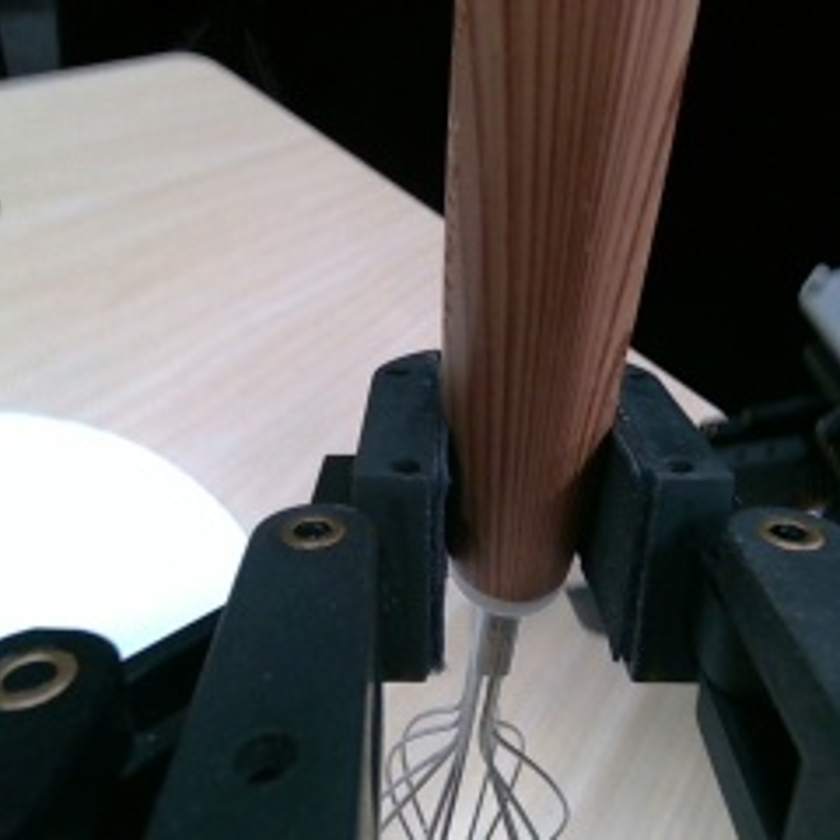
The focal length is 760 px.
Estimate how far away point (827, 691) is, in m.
0.055
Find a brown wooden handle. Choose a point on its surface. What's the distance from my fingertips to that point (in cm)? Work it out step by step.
Where the fingertips would meet: at (529, 434), depth ≈ 11.2 cm
Brown wooden handle: at (561, 264), depth ≈ 7.6 cm
Ahead = object depth - fingertip depth = 7.6 - 11.2 = -3.6 cm
Right of the fingertips ≈ 0.0 cm
Down from the fingertips ≈ -1.8 cm
Distance = √(ahead² + right² + down²) = √((-3.6)² + 0.0² + (-1.8)²) = 4.0 cm
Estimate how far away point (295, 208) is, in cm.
48.0
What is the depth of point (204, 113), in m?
0.519
